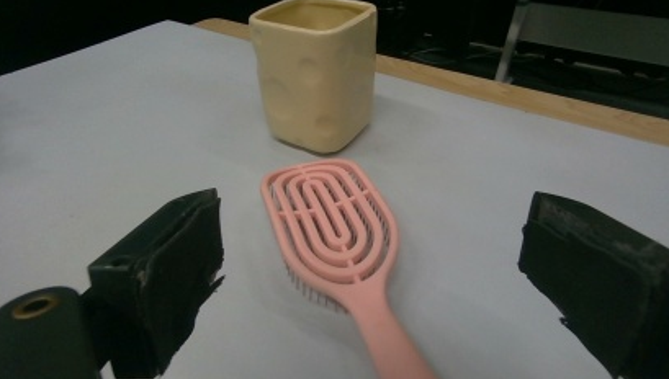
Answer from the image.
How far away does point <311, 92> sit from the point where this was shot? Close to 27.2 cm.
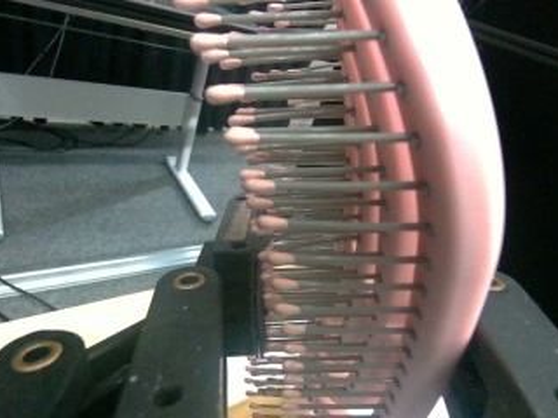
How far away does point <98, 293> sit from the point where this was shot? Close to 114.2 cm.
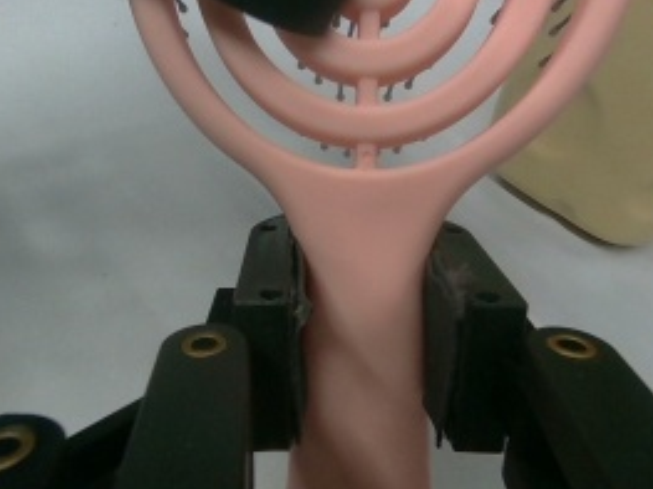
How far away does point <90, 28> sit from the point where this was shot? Close to 32.1 cm.
